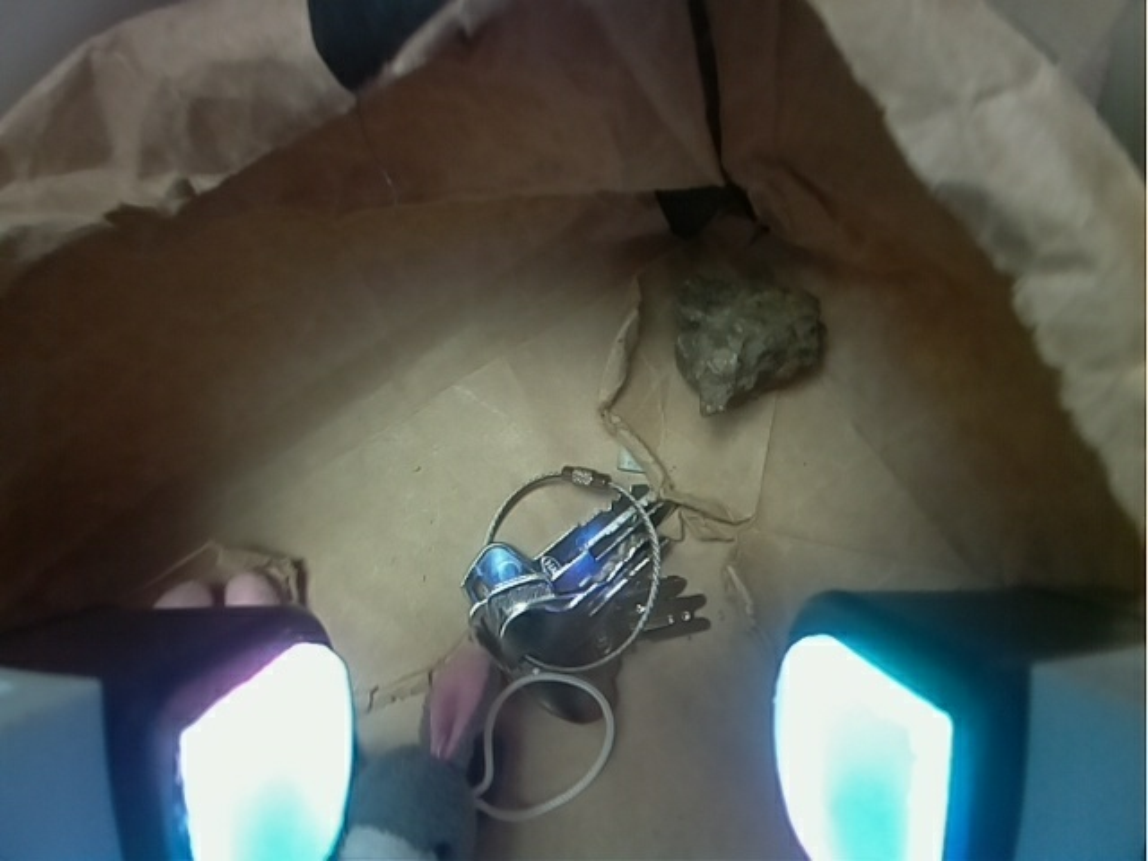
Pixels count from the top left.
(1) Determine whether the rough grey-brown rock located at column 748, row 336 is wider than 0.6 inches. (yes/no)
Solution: Yes.
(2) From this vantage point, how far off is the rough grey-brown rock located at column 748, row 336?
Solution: ~13 centimeters.
